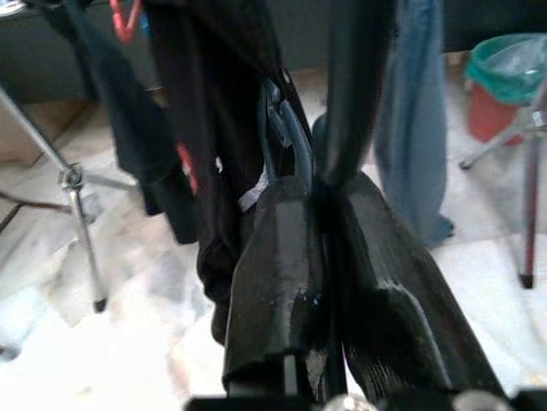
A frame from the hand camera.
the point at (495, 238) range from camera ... 81.5cm
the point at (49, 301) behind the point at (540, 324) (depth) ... 28.3cm
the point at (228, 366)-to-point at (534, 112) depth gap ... 58.8cm
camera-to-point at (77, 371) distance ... 80.6cm
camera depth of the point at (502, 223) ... 83.5cm
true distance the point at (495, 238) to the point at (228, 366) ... 92.5cm
